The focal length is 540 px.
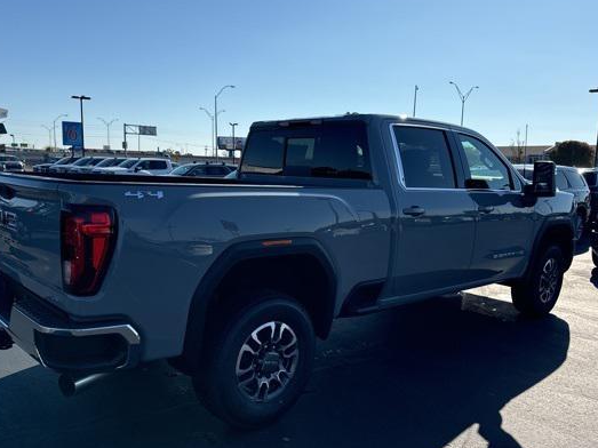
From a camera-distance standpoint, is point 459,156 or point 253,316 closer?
point 253,316

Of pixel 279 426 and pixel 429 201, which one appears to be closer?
pixel 279 426

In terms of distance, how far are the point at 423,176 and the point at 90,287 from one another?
289 cm

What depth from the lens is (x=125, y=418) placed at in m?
3.40

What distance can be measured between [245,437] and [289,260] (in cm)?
114

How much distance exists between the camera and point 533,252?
19.3ft

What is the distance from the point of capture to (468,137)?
5108mm

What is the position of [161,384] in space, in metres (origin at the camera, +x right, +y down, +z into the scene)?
(-1.02, 1.20, 3.94)

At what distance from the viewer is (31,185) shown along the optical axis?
2853 mm

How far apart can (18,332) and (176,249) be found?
976 millimetres

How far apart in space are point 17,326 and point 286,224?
1595 mm

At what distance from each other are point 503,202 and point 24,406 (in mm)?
4406

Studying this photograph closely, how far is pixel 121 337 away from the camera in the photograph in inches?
103

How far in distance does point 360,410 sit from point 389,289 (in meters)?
0.95

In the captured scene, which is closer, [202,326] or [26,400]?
[202,326]

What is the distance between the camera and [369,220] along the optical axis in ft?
12.5

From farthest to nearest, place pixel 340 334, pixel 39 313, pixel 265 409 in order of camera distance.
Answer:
pixel 340 334
pixel 265 409
pixel 39 313

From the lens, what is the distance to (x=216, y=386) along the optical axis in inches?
121

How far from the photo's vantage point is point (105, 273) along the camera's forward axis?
2.56m

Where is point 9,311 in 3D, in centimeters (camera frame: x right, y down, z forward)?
(-177, 54, 321)

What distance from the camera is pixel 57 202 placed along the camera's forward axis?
104 inches

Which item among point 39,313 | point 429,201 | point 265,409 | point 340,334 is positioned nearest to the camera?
point 39,313

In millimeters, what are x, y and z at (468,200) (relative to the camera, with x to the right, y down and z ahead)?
(1477, -203, 4770)
